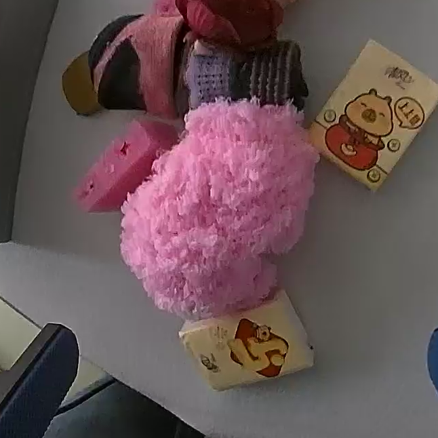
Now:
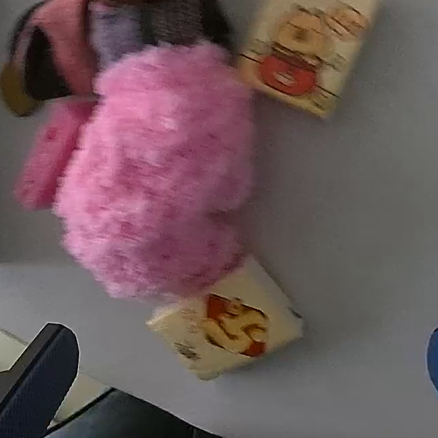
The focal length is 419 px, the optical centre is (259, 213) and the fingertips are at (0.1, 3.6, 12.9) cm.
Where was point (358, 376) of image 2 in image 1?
[354, 406]
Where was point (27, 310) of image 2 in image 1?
[44, 295]
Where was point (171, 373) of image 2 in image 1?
[185, 380]
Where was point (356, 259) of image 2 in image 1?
[372, 309]
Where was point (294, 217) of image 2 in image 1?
[327, 267]
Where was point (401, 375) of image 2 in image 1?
[391, 410]
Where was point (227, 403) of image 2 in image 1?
[233, 413]
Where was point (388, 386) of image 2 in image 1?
[378, 418]
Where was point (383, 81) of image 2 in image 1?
[427, 168]
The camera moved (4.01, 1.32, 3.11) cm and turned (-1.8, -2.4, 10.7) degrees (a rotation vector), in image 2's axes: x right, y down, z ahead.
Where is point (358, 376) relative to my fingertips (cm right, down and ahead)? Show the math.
Same point in image 1: (354, 406)
Lens distortion: too large to triangulate
Estimated depth ≈ 24.2 cm
Right of the camera ≈ 6.2 cm
Down from the camera ≈ 10.2 cm
Offset = (right, down, depth) − fingertips = (6.2, 10.2, 24.2) − (0.1, 3.6, 12.9) = (6.1, 6.6, 11.3) cm
Is that point where the fingertips would close? no
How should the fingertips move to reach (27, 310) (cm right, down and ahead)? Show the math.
Same point in image 1: (44, 295)
Lens distortion: too large to triangulate
Estimated depth ≈ 30.8 cm
Right of the camera ≈ -19.6 cm
Down from the camera ≈ 8.3 cm
Offset = (right, down, depth) − fingertips = (-19.6, 8.3, 30.8) − (0.1, 3.6, 12.9) = (-19.7, 4.7, 17.9) cm
Is that point where the fingertips would close? no
